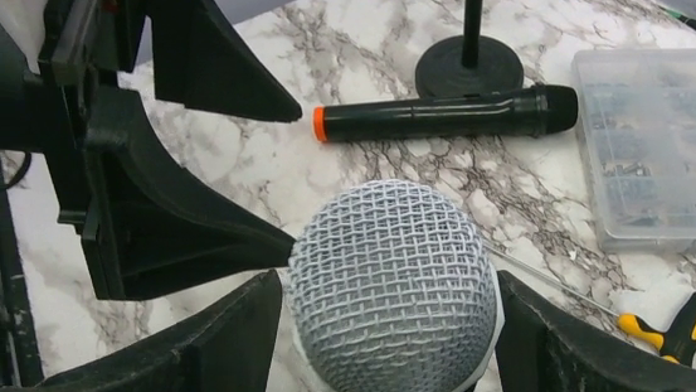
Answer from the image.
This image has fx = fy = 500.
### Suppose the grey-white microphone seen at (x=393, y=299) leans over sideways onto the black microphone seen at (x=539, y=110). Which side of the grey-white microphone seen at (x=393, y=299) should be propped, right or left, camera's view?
Right.

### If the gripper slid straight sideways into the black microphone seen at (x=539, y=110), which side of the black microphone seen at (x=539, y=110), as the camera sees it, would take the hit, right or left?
Left.

